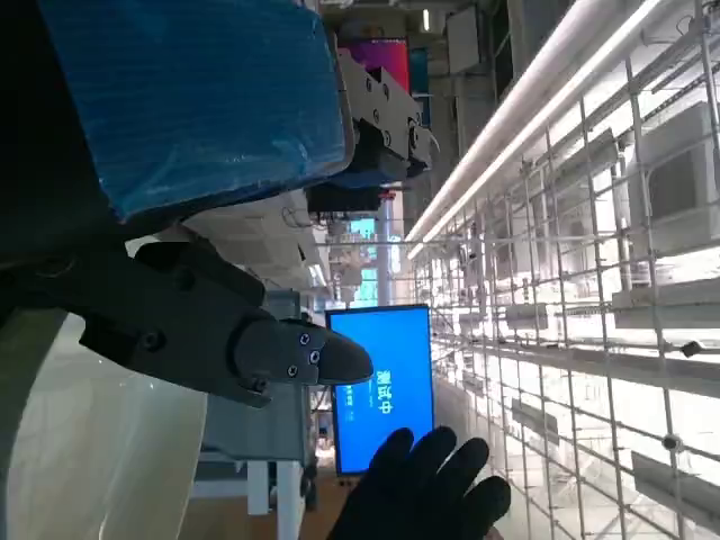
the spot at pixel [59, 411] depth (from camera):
0.9 ft
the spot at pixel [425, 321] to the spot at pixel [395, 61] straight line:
3.8 ft
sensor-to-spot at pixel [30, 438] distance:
0.8 ft
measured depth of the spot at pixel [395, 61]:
6.1 ft
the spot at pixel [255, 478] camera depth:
4.0 ft
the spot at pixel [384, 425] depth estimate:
4.5 ft
